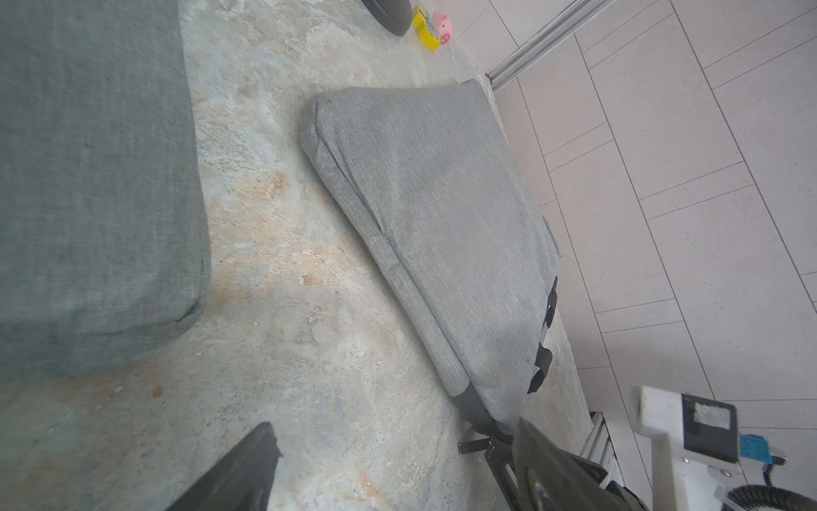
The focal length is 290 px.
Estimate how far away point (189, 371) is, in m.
0.124
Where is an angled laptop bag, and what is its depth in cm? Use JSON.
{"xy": [442, 221], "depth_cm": 25.7}
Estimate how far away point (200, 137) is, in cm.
15.5
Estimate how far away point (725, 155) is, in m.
0.458
